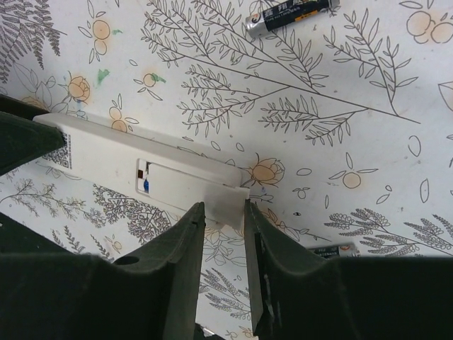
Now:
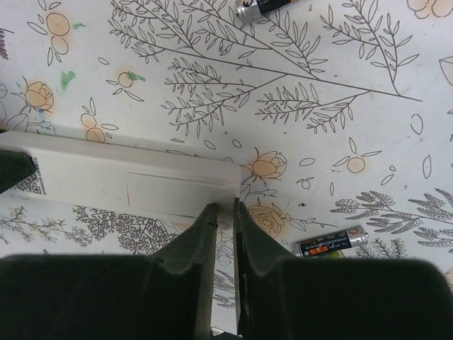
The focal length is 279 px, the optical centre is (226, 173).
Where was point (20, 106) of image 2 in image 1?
[63, 96]
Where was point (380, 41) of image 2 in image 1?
[379, 62]
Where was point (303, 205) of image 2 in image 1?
[298, 214]
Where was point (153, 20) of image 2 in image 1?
[177, 31]
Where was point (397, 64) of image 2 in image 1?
[395, 85]
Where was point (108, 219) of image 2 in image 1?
[121, 205]
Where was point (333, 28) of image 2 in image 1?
[334, 47]
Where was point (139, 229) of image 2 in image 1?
[146, 218]
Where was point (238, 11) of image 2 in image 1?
[247, 26]
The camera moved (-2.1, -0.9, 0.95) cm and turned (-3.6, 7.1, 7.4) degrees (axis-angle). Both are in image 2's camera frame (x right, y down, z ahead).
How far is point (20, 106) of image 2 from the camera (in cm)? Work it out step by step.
Match in image 1: (63, 96)
Lens distortion: small
Corrected for the turn = (63, 96) rotated by (3.6, -7.1, -7.4) degrees = (-2, 96)
Parallax in x = -2 − 20 = -22 px
Pixels from centre = -2 − 226 = -228 px
Depth = (focal length × move right − pixels from centre × move ahead) / parallax = (279 × (-2.1) − (-228) × 0.95) / (-22) = (-585.9 − (-216.6)) / (-22) = -369.3 / (-22) = 16.8 cm
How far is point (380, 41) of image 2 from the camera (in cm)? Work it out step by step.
Match in image 1: (379, 62)
Lens distortion: small
Corrected for the turn = (379, 62) rotated by (3.6, -7.1, -7.4) degrees = (325, 32)
Parallax in x = 325 − 380 = -55 px
Pixels from centre = 325 − 226 = 99 px
Depth = (focal length × move right − pixels from centre × move ahead) / parallax = (279 × (-2.1) − 99 × 0.95) / (-55) = (-585.9 − 94.05) / (-55) = -679.95 / (-55) = 12.4 cm
